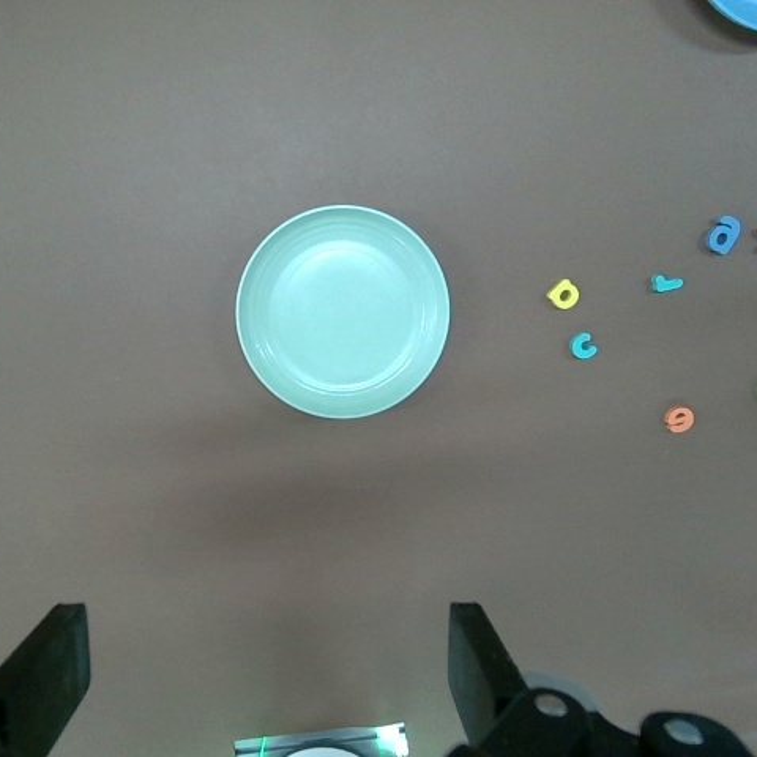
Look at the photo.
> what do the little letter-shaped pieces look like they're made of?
They look like colored plastic or foam, though it's hard to tell which from the photo.
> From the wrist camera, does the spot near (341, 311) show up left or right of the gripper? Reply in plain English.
Right, that's it.
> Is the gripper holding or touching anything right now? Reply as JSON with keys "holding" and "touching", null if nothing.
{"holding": null, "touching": null}
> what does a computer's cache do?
It keeps recently or often used data somewhere quick to reach so it doesn't have to be fetched from slower storage each time.
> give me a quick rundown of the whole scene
A top-down view of a plain grey-brown surface with a pale aqua round plate near the middle and a few small colorful letter-like pieces off to the right. Part of a blue object shows in the top right corner. Dark gripper parts come in along the bottom edge, with a shiny object partly visible between them.
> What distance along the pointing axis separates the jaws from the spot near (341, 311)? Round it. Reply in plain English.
Approx. 17 inches.
